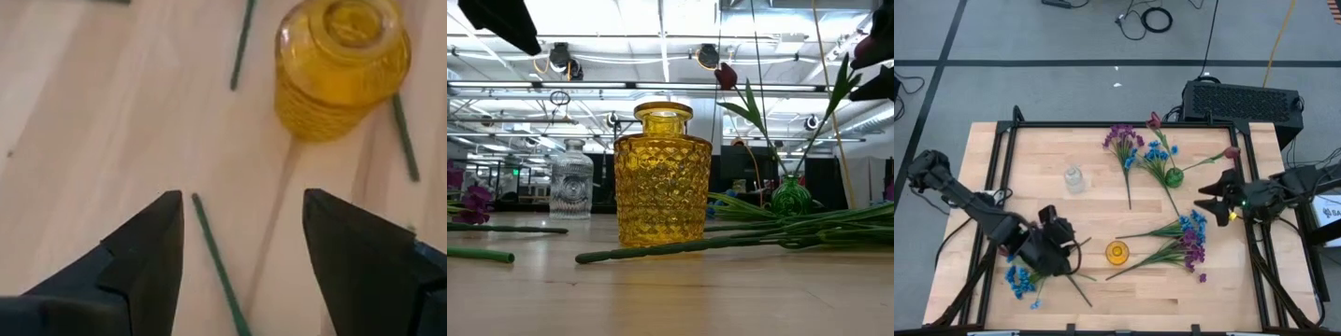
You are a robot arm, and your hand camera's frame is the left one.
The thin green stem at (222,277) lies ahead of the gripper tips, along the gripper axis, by 4.5 inches.
